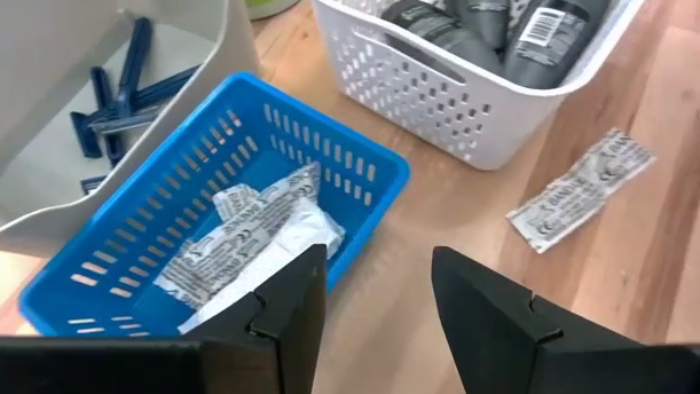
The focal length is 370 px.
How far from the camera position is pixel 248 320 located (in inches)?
2.50

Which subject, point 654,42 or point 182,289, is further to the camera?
point 654,42

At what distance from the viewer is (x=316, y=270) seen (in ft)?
0.285

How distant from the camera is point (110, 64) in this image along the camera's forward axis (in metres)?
0.281

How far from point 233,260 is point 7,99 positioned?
7.75 inches

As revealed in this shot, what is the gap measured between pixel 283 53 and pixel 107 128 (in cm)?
13.2

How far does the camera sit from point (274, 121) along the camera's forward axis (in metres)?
0.213

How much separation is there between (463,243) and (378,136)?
0.087 metres

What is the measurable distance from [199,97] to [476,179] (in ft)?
0.557

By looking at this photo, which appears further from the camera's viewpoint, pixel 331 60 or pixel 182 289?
pixel 331 60

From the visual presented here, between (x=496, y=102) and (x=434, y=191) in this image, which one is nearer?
(x=496, y=102)

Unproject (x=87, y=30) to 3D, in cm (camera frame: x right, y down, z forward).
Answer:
(-19.2, -12.2, 26.9)

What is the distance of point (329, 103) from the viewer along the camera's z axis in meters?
0.260

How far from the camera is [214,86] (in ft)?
0.719

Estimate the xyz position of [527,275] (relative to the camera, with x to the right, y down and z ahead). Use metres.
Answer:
(0.097, 0.043, 0.202)

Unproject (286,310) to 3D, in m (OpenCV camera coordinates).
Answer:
(-0.011, 0.021, 0.067)

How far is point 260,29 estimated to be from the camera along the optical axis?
0.963 feet

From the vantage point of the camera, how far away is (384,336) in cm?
19.6

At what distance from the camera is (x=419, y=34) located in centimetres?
22.4

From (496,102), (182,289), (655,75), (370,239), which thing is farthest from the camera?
(655,75)

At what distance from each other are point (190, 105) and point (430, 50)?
13.2 centimetres

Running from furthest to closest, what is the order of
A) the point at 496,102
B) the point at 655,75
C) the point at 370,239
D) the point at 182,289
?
the point at 655,75 > the point at 370,239 > the point at 182,289 > the point at 496,102

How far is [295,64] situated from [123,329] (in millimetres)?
203
